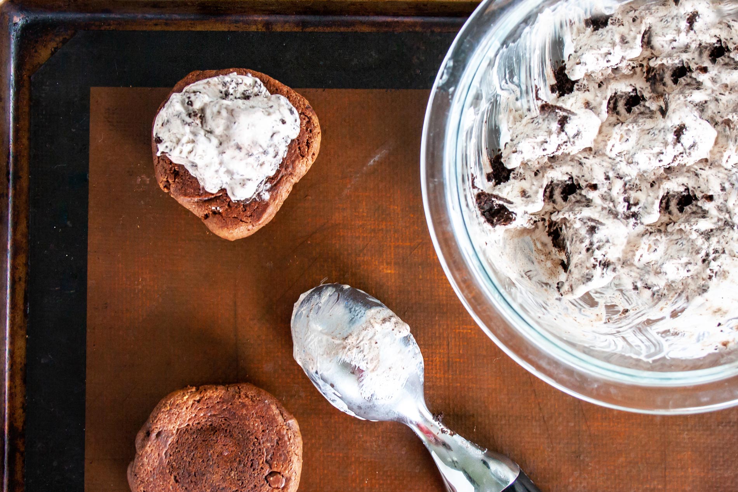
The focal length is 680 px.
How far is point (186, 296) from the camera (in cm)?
33.1
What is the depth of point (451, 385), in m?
0.33
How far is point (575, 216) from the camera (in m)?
0.27
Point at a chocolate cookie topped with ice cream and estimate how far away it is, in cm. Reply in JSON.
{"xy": [232, 146], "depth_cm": 29.6}
